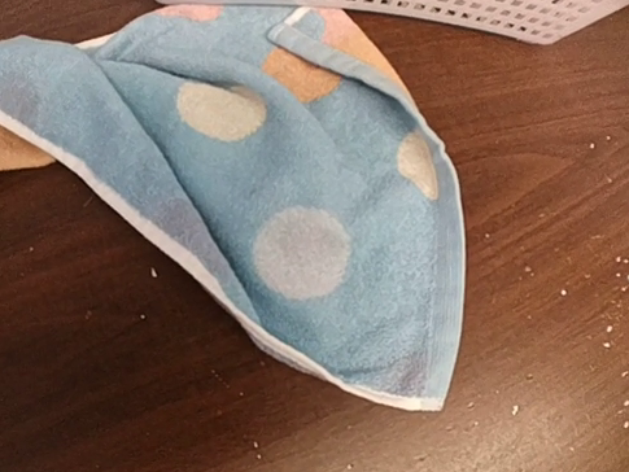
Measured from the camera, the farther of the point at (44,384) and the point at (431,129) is the point at (431,129).
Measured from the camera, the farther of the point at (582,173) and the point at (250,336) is the point at (582,173).
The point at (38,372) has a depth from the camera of 17.8 cm.
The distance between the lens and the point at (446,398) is 19.7 cm.
